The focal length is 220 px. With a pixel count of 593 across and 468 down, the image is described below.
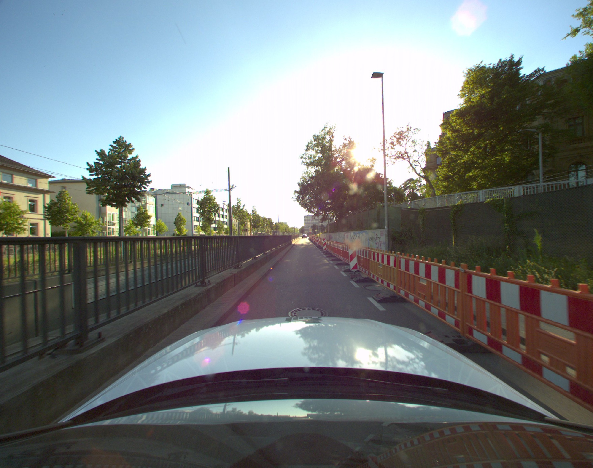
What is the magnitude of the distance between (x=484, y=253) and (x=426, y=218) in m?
4.68

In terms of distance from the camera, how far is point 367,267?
7.74 meters

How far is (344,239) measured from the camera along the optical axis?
85.0 feet

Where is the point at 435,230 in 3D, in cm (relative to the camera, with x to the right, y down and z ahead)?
(645, -13, 1059)

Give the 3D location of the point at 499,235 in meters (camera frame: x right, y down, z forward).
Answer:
(6.39, 0.10, 7.13)

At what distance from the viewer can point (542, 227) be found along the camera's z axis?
5825 millimetres

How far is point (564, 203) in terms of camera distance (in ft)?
17.4

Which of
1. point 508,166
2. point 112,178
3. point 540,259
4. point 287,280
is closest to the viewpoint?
point 540,259

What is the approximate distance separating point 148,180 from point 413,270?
12461 mm

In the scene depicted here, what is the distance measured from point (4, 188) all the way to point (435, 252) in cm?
5237

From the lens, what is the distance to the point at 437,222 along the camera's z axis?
1042 cm

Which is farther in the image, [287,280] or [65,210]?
[65,210]

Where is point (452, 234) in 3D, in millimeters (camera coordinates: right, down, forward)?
(6414, 73, 9363)

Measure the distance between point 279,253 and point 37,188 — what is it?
4452 centimetres

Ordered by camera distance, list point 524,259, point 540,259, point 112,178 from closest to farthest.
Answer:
1. point 540,259
2. point 524,259
3. point 112,178

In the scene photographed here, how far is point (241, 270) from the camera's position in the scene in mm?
6697

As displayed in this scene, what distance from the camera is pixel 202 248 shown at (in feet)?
14.8

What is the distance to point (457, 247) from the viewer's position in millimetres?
7556

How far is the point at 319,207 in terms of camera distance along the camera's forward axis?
3540 centimetres

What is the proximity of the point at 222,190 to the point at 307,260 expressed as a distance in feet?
59.9

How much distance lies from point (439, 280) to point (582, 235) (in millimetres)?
4369

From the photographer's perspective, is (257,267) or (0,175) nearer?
(257,267)

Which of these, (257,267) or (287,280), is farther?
(257,267)
